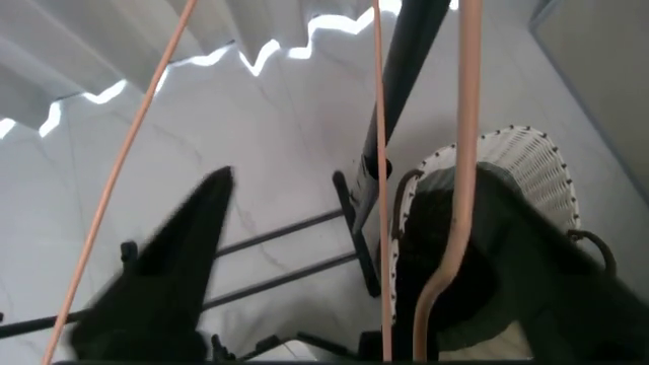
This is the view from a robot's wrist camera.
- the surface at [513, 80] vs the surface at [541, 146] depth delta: 46.9 cm.
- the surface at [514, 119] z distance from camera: 109.9 cm.
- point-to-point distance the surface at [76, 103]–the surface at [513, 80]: 152.6 cm.
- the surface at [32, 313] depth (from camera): 103.6 cm.
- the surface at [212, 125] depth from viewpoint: 113.4 cm.
